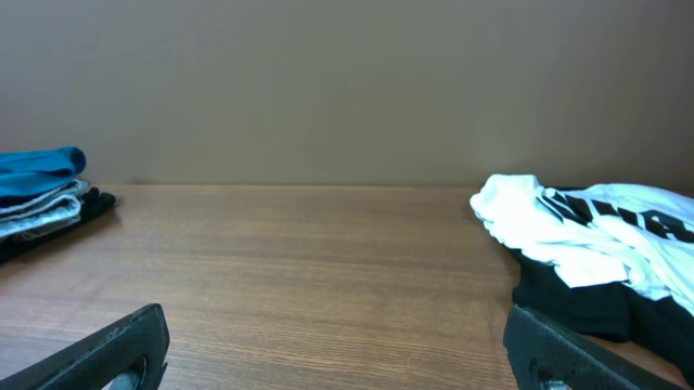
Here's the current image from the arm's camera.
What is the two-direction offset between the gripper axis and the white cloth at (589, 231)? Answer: Right by 28 cm and down by 14 cm.
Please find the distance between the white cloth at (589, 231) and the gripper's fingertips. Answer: ~42 cm.
